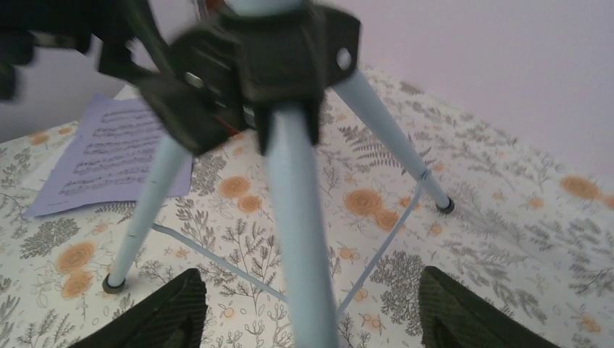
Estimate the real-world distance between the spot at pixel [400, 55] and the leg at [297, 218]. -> They're about 58.8 cm apart.
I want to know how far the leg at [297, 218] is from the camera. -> Approximately 7.9 cm.
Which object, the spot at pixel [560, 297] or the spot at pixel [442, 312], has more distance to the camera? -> I think the spot at pixel [560, 297].
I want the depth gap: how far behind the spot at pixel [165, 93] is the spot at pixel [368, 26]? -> My estimate is 54.9 cm.
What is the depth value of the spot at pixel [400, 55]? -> Maybe 58.6 cm.
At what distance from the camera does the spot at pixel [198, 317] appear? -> The depth is 9.1 cm.
